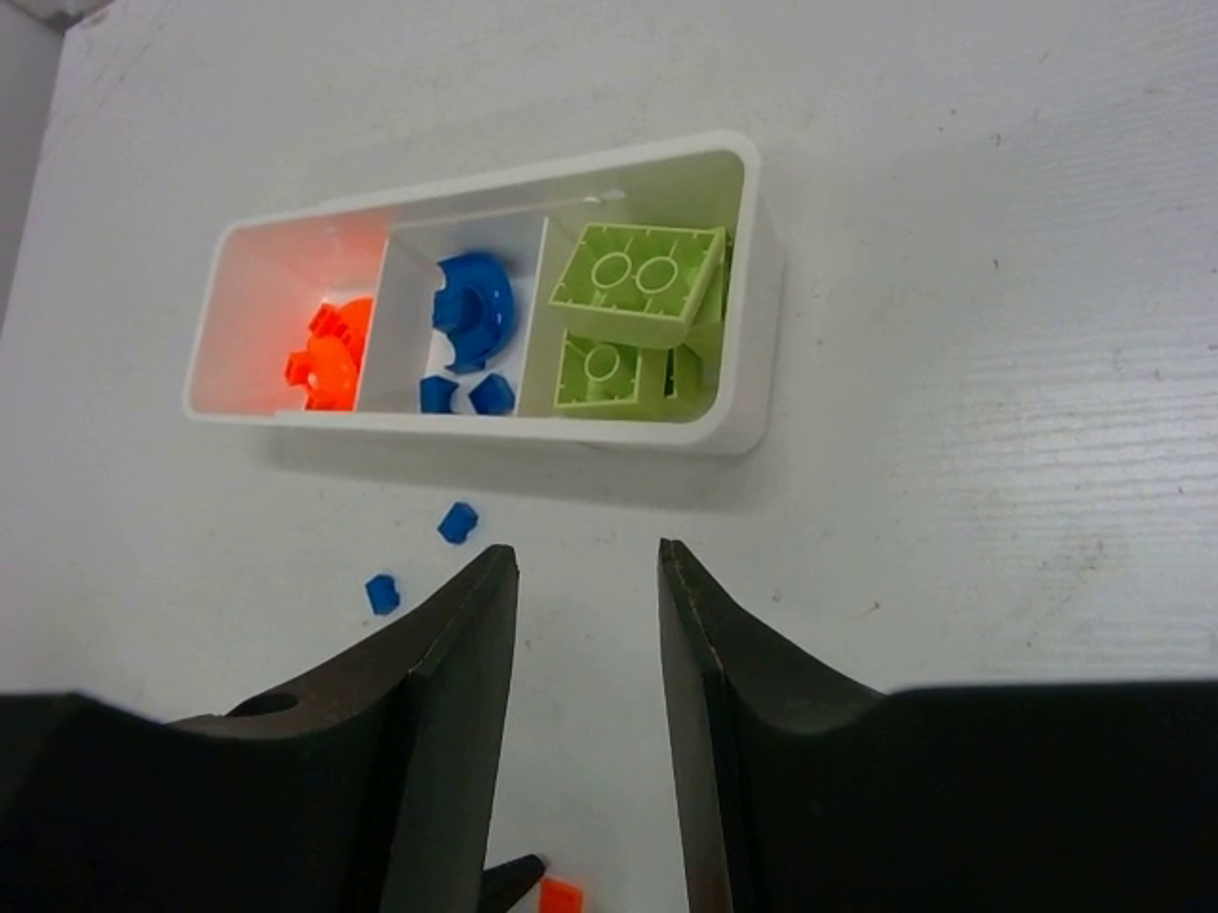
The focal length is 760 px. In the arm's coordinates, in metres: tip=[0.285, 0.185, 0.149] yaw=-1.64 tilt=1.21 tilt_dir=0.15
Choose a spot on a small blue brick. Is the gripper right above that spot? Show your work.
Small blue brick: pixel (459, 522)
Where the gripper would land: (787, 606)
Error right in the picture ≈ -0.138 m
Error up in the picture ≈ 0.042 m
Picture right, in the arm's axes = (cos(yaw), sin(yaw)) = (cos(-1.64), sin(-1.64)) = (-0.069, -0.998)
Picture up, in the arm's axes = (-sin(yaw), cos(yaw)) = (0.998, -0.069)
Move = error right × picture right + error up × picture up = -0.138 × (-0.069, -0.998) + 0.042 × (0.998, -0.069) = (0.051, 0.135) m
Target = tip + move = (0.285, 0.185) + (0.051, 0.135) = (0.336, 0.320) m
Distance to move = √(0.051² + 0.135²) = 0.144 m
Lined up (within 0.02 m)? 0.144 ≥ 0.02, so no
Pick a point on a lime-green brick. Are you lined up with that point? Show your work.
Lime-green brick: pixel (632, 286)
Where the gripper would land: (787, 606)
Error right in the picture ≈ -0.016 m
Error up in the picture ≈ 0.090 m
Picture right, in the arm's axes = (cos(yaw), sin(yaw)) = (cos(-1.64), sin(-1.64)) = (-0.069, -0.998)
Picture up, in the arm's axes = (-sin(yaw), cos(yaw)) = (0.998, -0.069)
Move = error right × picture right + error up × picture up = -0.016 × (-0.069, -0.998) + 0.090 × (0.998, -0.069) = (0.091, 0.010) m
Target = tip + move = (0.285, 0.185) + (0.091, 0.010) = (0.376, 0.195) m
Distance to move = √(0.091² + 0.010²) = 0.092 m
Lined up (within 0.02 m)? 0.092 ≥ 0.02, so no
